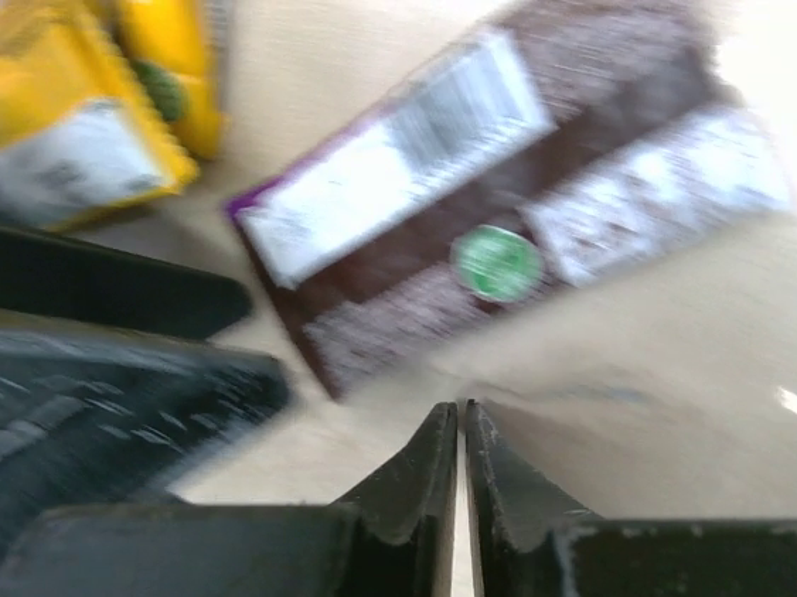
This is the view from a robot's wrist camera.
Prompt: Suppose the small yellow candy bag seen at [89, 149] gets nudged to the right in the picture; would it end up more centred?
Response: yes

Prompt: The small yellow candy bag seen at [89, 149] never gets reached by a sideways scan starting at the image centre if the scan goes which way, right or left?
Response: right

